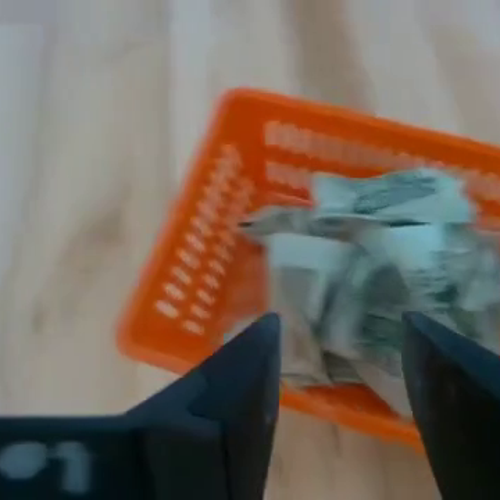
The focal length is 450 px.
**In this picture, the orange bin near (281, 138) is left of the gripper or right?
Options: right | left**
left

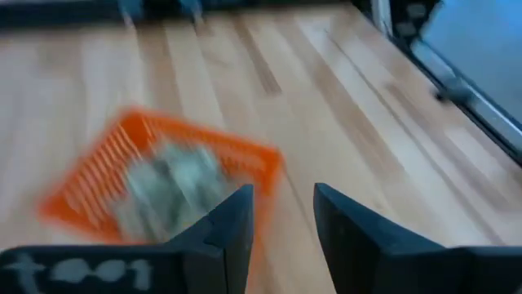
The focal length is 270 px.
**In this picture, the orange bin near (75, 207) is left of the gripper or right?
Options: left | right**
left

